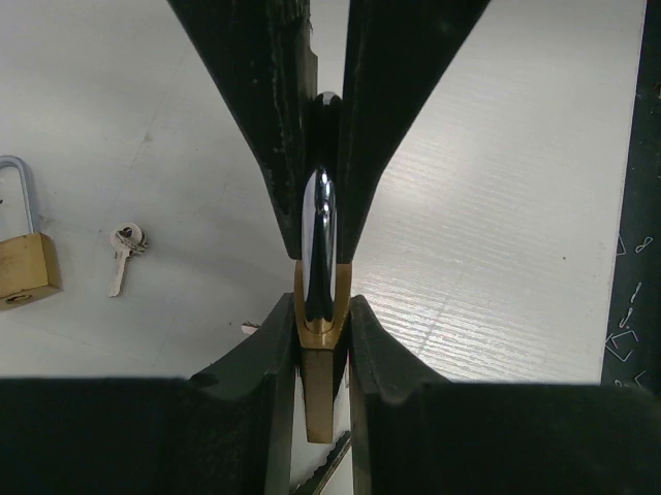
Measure how far the spot at (495, 177) and the spot at (378, 213) are from each other.
a. 16.1 cm
b. 3.9 cm
c. 6.3 cm
d. 10.0 cm
c
Need depth of the spot at (234, 94) from the camera.
a. 12.9 cm
b. 6.8 cm
c. 3.6 cm
d. 24.3 cm
b
Depth check: which is nearer the camera, the spot at (378, 213) or the spot at (358, 325)?
a. the spot at (358, 325)
b. the spot at (378, 213)
a
how far away is the spot at (71, 196) from the camera in this shot
a. 19.0 cm
b. 12.1 cm
a
